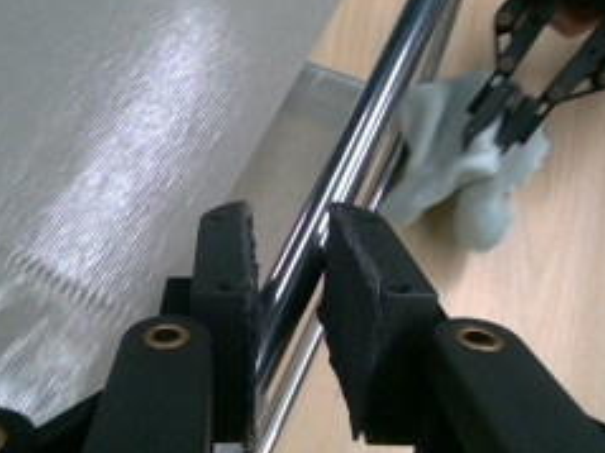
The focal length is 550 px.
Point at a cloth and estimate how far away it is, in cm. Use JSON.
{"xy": [477, 173], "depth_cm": 27.7}
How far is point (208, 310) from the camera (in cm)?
7.8
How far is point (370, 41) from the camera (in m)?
0.400
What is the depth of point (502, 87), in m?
0.279
